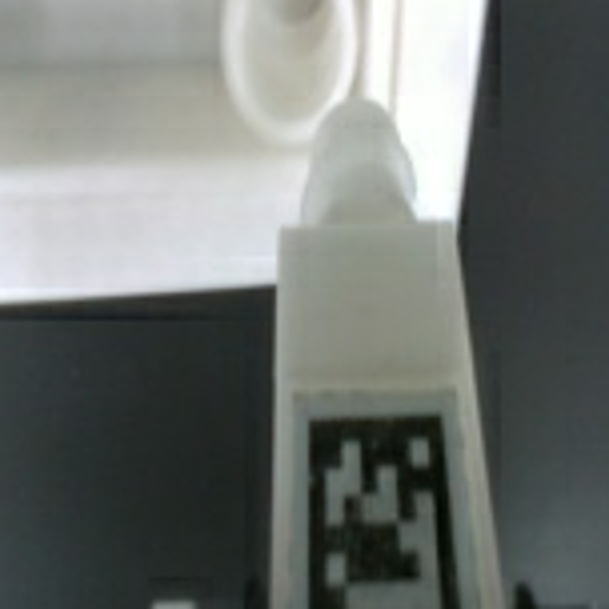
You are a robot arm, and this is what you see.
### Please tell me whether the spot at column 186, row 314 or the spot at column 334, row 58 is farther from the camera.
the spot at column 186, row 314

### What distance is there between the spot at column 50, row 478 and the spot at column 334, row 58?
16.7 cm

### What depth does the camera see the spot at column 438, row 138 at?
16.7 cm

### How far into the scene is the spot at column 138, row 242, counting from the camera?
17.7 cm

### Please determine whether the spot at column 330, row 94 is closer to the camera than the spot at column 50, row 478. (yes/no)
yes

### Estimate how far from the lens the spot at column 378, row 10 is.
15.2 cm

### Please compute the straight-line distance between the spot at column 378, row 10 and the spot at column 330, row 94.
1.7 cm

